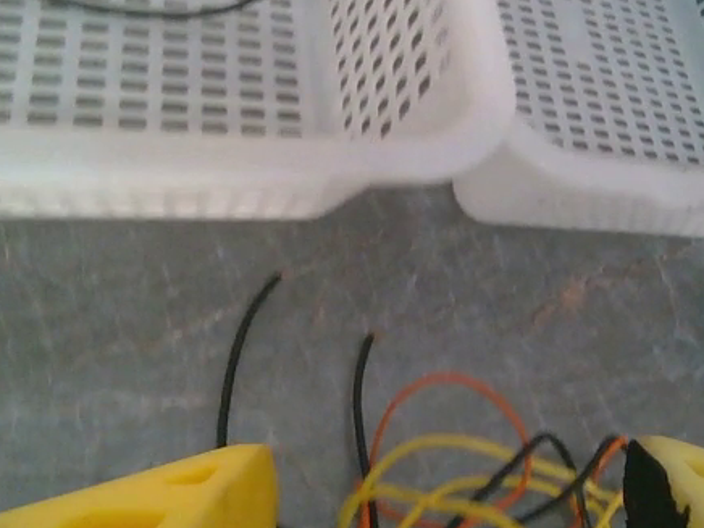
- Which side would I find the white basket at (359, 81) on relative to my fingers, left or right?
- left
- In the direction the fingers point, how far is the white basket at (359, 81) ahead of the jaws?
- 20.0 cm
